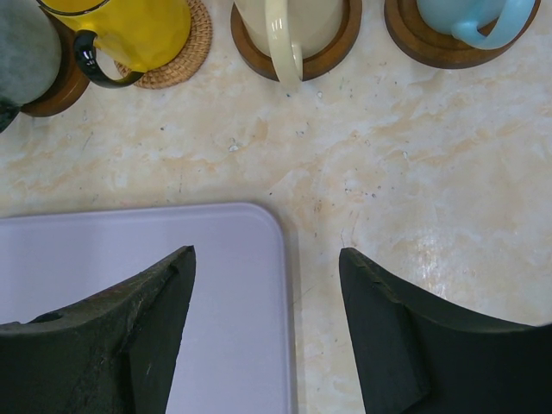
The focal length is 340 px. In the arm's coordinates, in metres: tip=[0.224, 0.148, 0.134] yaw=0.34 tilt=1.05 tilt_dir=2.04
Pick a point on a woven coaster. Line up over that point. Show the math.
Woven coaster: at (188, 60)
Where the gripper would land: (303, 259)
Error right in the picture ≈ -0.098 m
Error up in the picture ≈ 0.173 m
Picture right, in the arm's axes = (cos(yaw), sin(yaw)) = (cos(0.34), sin(0.34)) = (0.943, 0.333)
Picture up, in the arm's axes = (-sin(yaw), cos(yaw)) = (-0.333, 0.943)
Move = error right * picture right + error up * picture up = -0.098 * (0.943, 0.333) + 0.173 * (-0.333, 0.943) = (-0.150, 0.131) m
New position = tip + move = (0.224, 0.148) + (-0.150, 0.131) = (0.074, 0.279) m
Length of the move = sqrt((-0.150)^2 + 0.131^2) = 0.199 m
Already lined up (within 0.02 m)? 0.199 >= 0.02, so no
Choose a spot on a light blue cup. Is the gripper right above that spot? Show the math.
Light blue cup: at (457, 17)
Where the gripper would land: (303, 259)
Error right in the picture ≈ 0.112 m
Error up in the picture ≈ 0.161 m
Picture right, in the arm's axes = (cos(yaw), sin(yaw)) = (cos(0.34), sin(0.34)) = (0.943, 0.333)
Picture up, in the arm's axes = (-sin(yaw), cos(yaw)) = (-0.333, 0.943)
Move = error right * picture right + error up * picture up = 0.112 * (0.943, 0.333) + 0.161 * (-0.333, 0.943) = (0.052, 0.189) m
New position = tip + move = (0.224, 0.148) + (0.052, 0.189) = (0.276, 0.337) m
Length of the move = sqrt(0.052^2 + 0.189^2) = 0.196 m
Lined up (within 0.02 m)? 0.196 >= 0.02, so no
